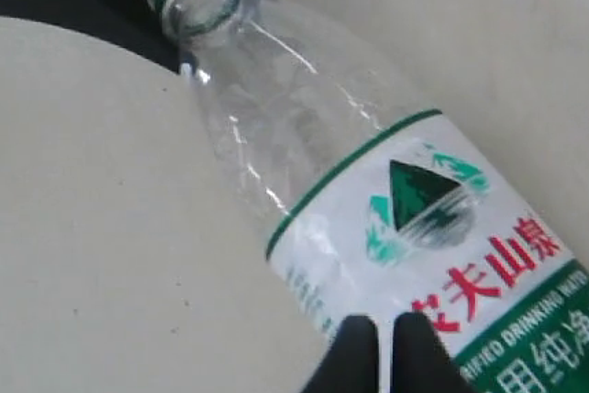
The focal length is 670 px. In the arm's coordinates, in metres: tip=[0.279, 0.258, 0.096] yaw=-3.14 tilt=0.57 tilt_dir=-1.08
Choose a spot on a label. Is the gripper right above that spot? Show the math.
Label: at (412, 227)
Where the gripper would land: (431, 341)
Error right in the picture ≈ -0.005 m
Error up in the picture ≈ 0.027 m
Picture right, in the arm's axes = (cos(yaw), sin(yaw)) = (cos(-3.14), sin(-3.14)) = (-1.000, -0.002)
Picture up, in the arm's axes = (-sin(yaw), cos(yaw)) = (0.002, -1.000)
Move = error right · picture right + error up · picture up = -0.005 · (-1.000, -0.002) + 0.027 · (0.002, -1.000) = (0.005, -0.027) m
Target = tip + move = (0.279, 0.258) + (0.005, -0.027) = (0.284, 0.231) m
Length of the move = √(0.005² + (-0.027)²) = 0.027 m
Lined up (within 0.02 m)? 0.027 ≥ 0.02, so no
